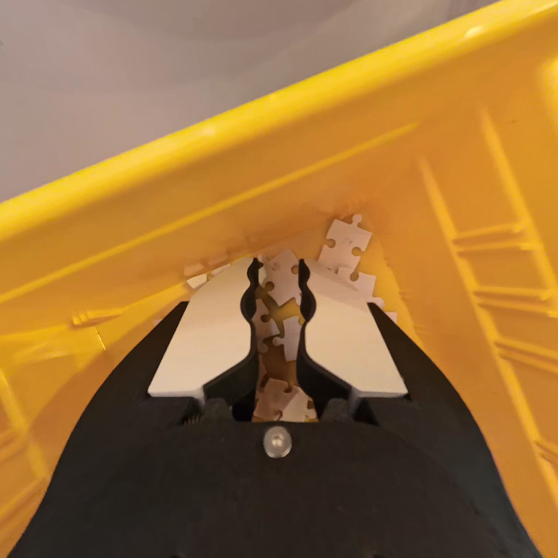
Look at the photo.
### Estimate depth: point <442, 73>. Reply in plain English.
The z-distance from the camera to point <442, 73> is 2.1 in.

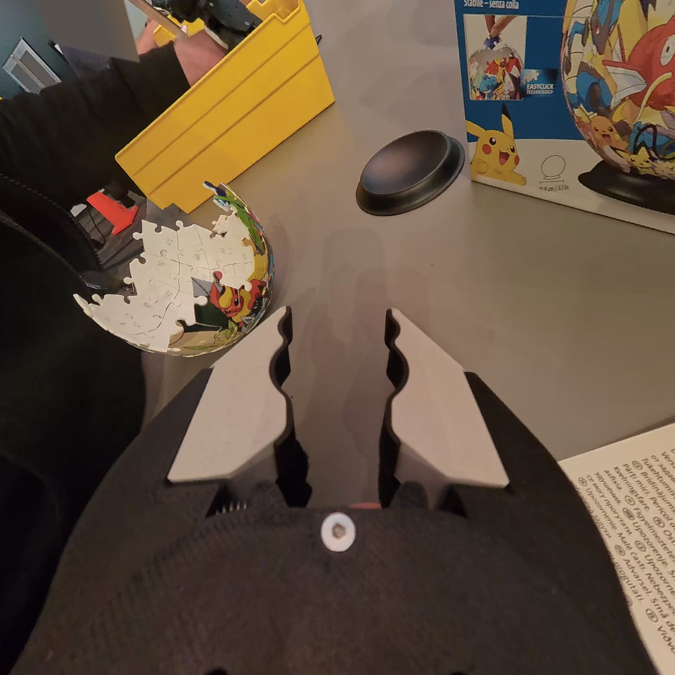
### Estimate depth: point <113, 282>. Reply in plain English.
The z-distance from the camera to point <113, 282> is 8.8 in.

